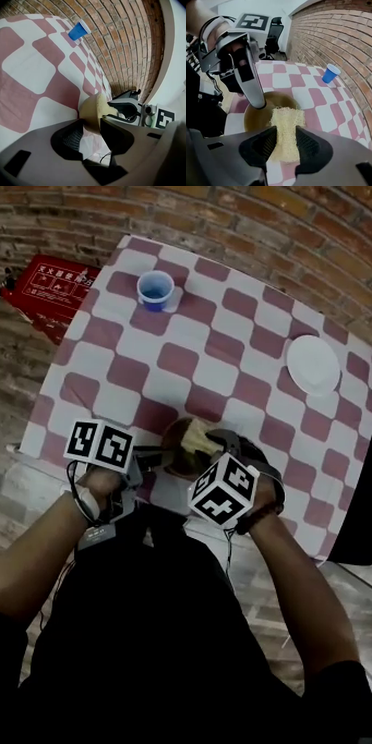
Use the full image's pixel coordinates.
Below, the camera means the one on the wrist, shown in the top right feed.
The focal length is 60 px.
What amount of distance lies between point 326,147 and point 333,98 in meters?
0.289

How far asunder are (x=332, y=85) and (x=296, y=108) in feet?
1.037

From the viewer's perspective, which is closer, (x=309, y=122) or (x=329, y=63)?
(x=309, y=122)

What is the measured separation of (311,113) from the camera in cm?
18.6

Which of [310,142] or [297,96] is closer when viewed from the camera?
[310,142]

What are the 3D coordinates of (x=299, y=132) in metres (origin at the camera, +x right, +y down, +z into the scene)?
(0.032, 0.063, 0.090)

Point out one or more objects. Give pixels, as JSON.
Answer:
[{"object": "bowl", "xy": [257, 114]}]

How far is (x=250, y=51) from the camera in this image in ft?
0.283

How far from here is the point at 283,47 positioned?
2.327 meters

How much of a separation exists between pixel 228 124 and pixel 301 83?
0.984 ft

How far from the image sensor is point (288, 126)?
4.34 inches

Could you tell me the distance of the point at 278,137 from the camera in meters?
0.099

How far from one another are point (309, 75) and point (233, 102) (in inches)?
14.38

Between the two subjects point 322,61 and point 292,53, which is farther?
point 292,53

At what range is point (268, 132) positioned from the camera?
0.274 ft

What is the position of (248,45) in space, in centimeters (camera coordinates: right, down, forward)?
(-5.0, -7.5, 8.4)

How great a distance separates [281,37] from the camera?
79.65 inches

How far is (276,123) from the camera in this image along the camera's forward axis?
11.6 centimetres
